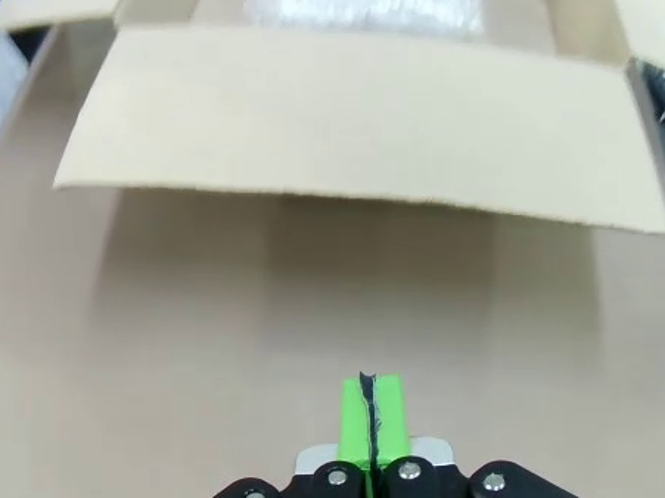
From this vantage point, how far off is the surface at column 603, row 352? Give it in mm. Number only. 335
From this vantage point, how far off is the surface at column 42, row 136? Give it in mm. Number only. 410
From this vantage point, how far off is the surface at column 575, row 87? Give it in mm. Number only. 299
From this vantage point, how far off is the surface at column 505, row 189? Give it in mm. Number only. 259
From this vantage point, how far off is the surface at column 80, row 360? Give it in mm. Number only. 332
